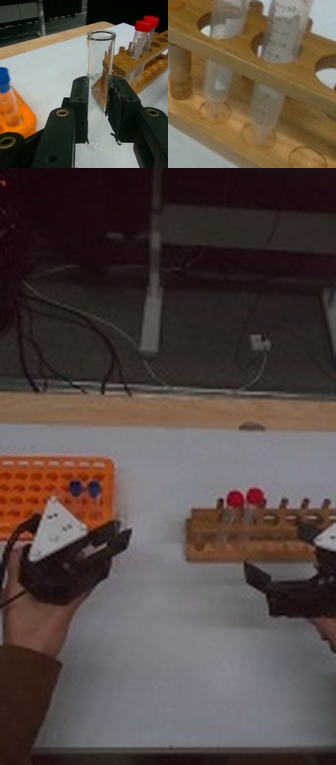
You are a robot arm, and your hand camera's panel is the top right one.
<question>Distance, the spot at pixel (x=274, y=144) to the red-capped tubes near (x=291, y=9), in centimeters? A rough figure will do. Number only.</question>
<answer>9</answer>
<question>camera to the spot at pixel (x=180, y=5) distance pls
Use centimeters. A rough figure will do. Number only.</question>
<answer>19</answer>
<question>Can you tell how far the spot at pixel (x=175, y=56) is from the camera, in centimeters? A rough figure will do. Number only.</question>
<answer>21</answer>
